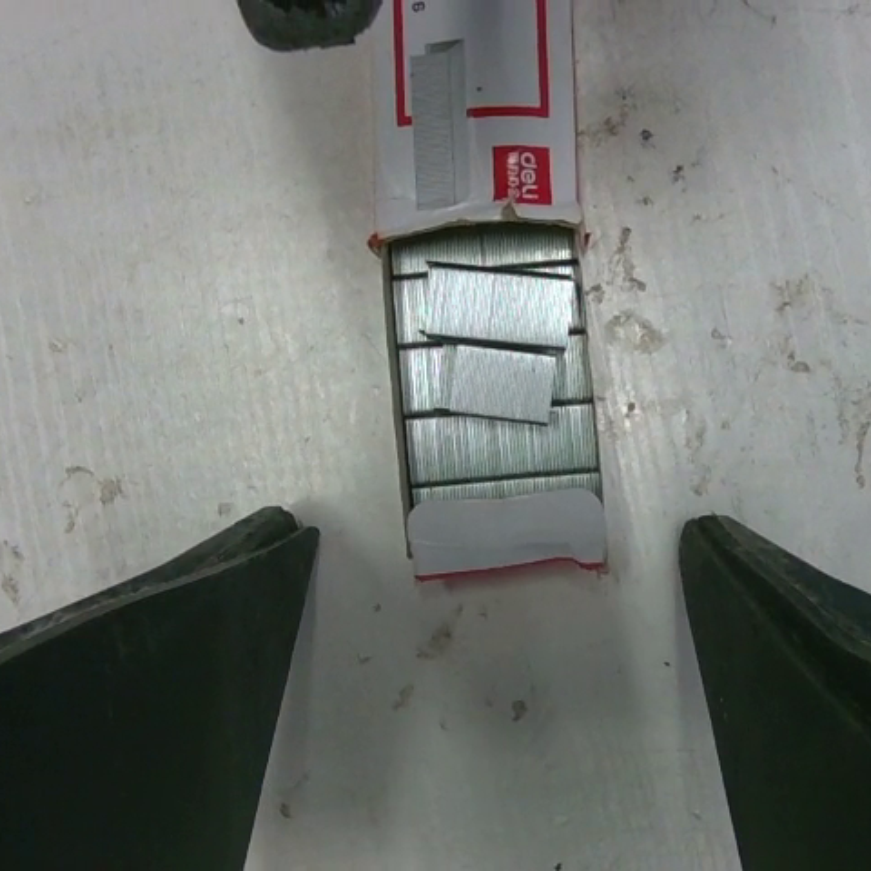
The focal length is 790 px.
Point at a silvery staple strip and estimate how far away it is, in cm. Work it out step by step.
Pixel: (489, 307)
Edges: (429, 301), (568, 315)
Size in the image = √((568 − 429)² + (315 − 301)²) = 140 px
True size ≈ 2.6 cm
Depth = focal length × true size ÷ size in the image = 790 × 2.6 ÷ 140 = 14.7 cm
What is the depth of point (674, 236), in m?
0.152
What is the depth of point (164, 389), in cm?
15.5
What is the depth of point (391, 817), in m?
0.154
